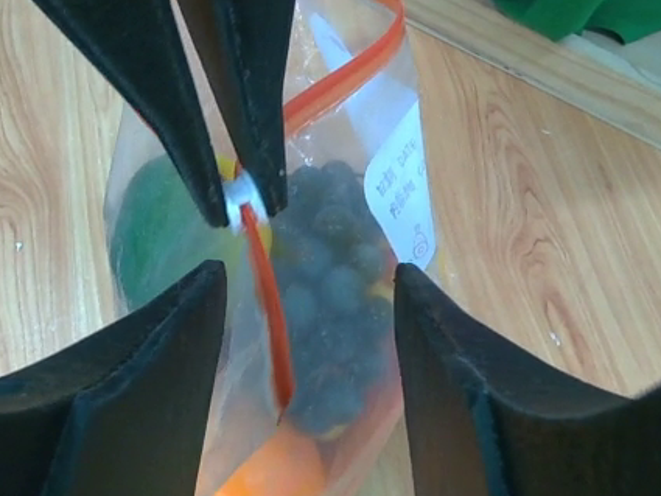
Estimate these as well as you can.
<question>How far into the scene is the point at (142,61), counting from the camera, in inches? A rough figure will do.</question>
<answer>4</answer>
<question>Quick one: the small white slider located at (243,196) or the point at (468,380), which is farther out from the camera?</question>
<answer>small white slider located at (243,196)</answer>
<question>Range to the point at (95,366), in inches? A rough figure will do.</question>
<answer>3</answer>
<question>For this image, is the point at (458,384) less than 6 in away from the camera? True or false?</question>
<answer>true</answer>
<question>What's the z-distance of the point at (190,146) from the camera, in inches? A rough figure will do.</question>
<answer>5</answer>
<question>How far from the camera would you say the point at (626,213) is, in inches? A rough figure will do.</question>
<answer>18</answer>
